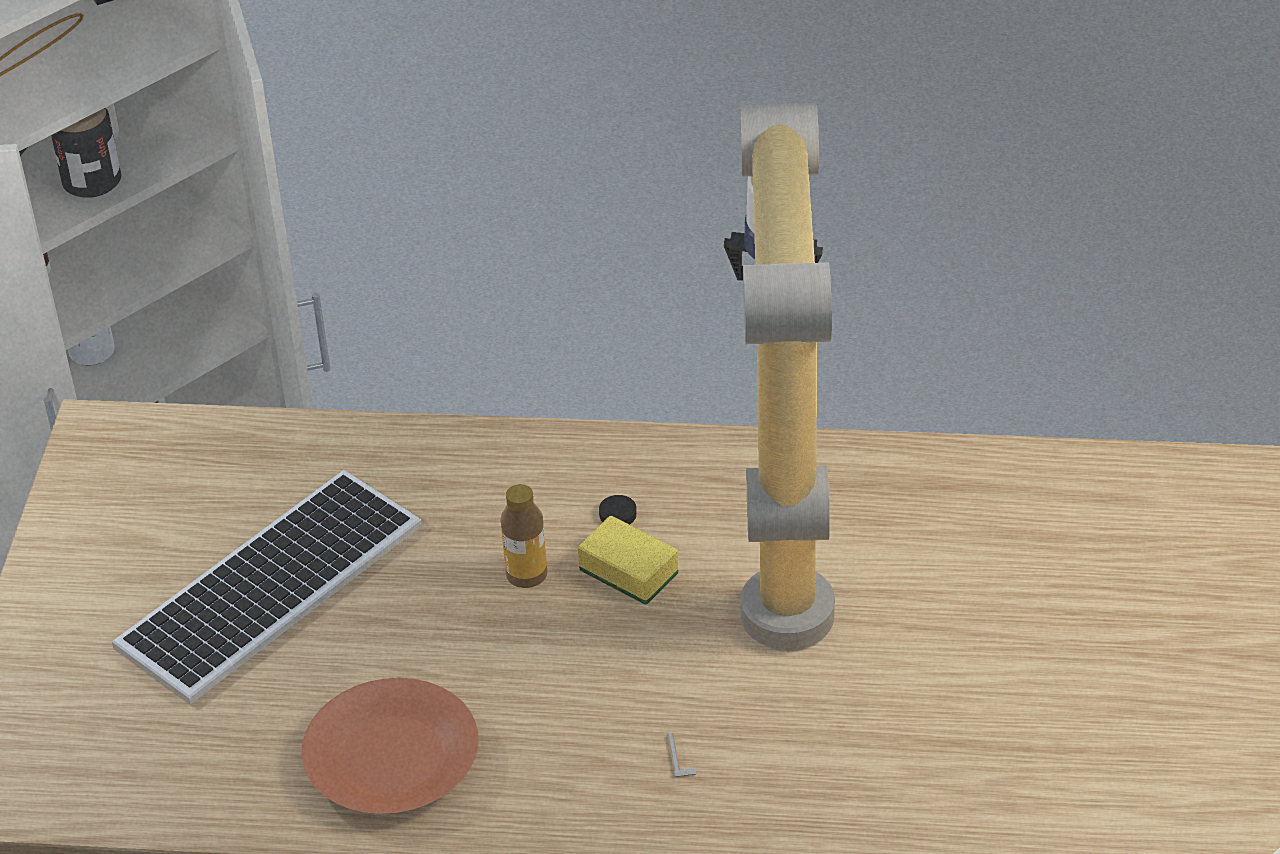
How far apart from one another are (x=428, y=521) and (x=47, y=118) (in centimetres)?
105.0

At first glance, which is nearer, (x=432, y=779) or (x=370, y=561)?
(x=432, y=779)

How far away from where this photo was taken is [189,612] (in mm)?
3182

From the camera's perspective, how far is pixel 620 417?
15.096ft

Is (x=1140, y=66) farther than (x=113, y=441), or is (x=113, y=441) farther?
(x=1140, y=66)

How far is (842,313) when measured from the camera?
4.77m

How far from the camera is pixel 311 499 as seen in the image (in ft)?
10.84

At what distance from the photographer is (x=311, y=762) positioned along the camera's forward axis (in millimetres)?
3009

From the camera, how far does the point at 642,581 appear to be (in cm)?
315.9

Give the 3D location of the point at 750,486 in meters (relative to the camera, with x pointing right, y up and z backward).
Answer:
(0.117, -0.063, -3.007)

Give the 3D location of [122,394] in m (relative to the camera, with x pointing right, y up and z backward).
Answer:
(-0.799, 0.050, -4.381)

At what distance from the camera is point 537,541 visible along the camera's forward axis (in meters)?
3.17

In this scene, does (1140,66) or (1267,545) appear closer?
(1267,545)

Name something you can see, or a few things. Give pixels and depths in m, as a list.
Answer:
- bottle (523, 538): 3.155 m
- hex key (675, 759): 3.011 m

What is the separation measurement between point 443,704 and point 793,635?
389 mm

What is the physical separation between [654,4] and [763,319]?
2.72 metres

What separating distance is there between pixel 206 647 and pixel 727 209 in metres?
2.05

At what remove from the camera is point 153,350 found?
445.4cm
